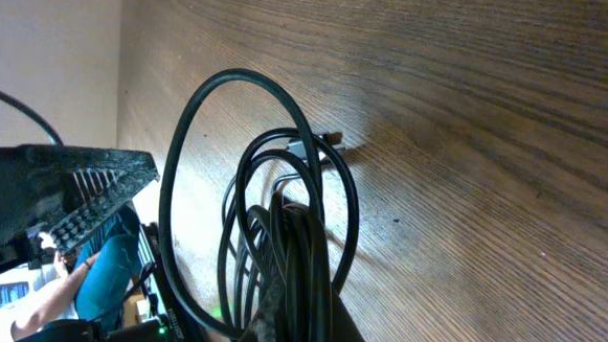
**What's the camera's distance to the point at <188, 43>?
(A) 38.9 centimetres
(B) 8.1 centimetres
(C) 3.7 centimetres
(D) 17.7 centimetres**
A

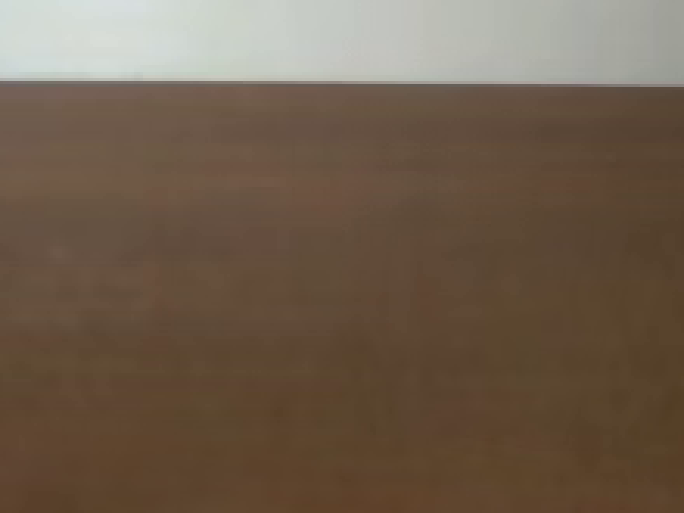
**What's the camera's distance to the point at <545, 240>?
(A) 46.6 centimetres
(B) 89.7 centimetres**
A

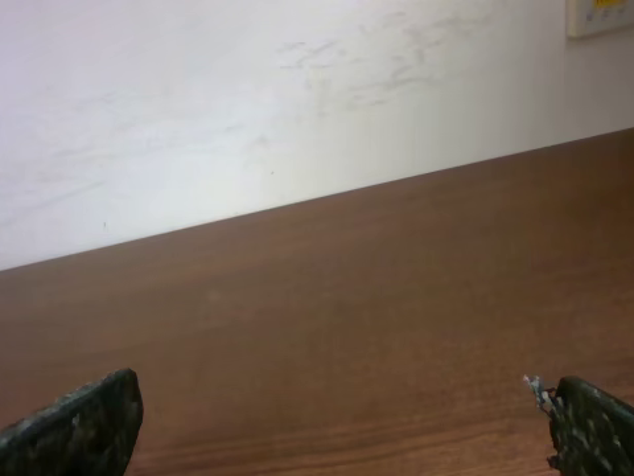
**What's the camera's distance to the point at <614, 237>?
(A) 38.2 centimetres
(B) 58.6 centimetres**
A

